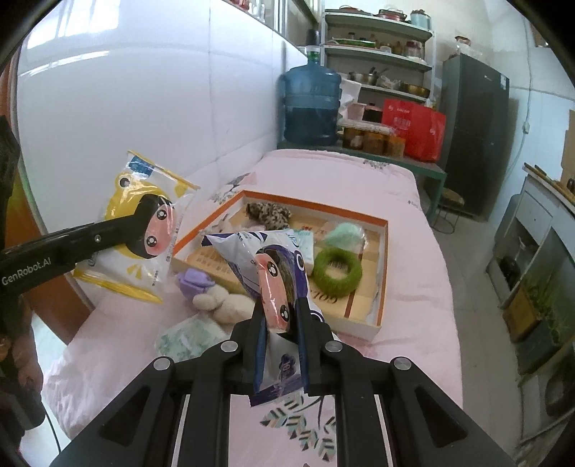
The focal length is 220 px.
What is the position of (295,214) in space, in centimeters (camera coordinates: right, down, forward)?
(2.2, -6.1, 43.2)

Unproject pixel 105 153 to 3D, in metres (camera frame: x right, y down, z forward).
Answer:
(-0.275, -0.143, 0.236)

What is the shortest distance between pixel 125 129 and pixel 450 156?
2077mm

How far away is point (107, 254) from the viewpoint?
0.12 meters

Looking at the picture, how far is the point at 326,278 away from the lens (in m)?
0.28

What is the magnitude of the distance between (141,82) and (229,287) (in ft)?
1.24

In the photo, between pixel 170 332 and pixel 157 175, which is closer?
pixel 157 175

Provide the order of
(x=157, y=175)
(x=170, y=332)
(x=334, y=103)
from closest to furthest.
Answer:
1. (x=157, y=175)
2. (x=170, y=332)
3. (x=334, y=103)

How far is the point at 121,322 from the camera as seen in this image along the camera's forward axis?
0.755ft

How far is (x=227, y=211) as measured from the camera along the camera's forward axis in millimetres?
419

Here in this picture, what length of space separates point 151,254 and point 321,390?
14.7 centimetres

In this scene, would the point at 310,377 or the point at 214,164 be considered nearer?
the point at 310,377

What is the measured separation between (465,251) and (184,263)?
1.70 m

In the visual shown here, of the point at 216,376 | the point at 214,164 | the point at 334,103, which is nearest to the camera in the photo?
the point at 216,376

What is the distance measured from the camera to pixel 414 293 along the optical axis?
27.9 centimetres

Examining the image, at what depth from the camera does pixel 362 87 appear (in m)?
1.52

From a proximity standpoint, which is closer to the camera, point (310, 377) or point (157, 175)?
point (310, 377)

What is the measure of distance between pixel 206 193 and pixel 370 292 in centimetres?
45.6

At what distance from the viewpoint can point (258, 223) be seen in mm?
347

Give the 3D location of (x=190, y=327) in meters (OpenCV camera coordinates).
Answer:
(-0.096, 0.085, 0.203)

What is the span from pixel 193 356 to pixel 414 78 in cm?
252.4

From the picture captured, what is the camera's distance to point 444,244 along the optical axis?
1.26m

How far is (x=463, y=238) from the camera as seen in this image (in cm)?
131.5
